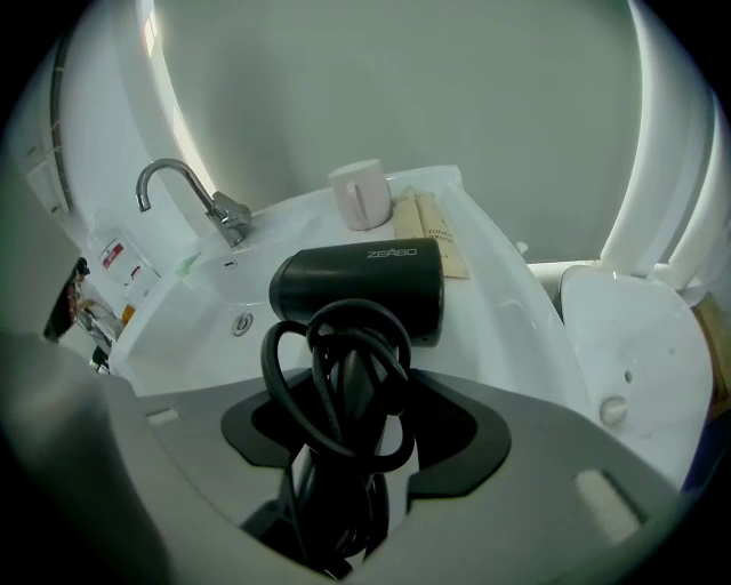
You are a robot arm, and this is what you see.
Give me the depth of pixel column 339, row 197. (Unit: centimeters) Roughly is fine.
24
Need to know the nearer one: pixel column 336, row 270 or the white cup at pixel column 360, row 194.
pixel column 336, row 270
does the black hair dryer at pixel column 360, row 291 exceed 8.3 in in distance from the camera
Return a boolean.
False
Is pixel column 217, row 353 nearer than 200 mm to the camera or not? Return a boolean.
False
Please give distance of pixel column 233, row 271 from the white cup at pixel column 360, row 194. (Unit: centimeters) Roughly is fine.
35
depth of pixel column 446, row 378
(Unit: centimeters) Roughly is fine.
8
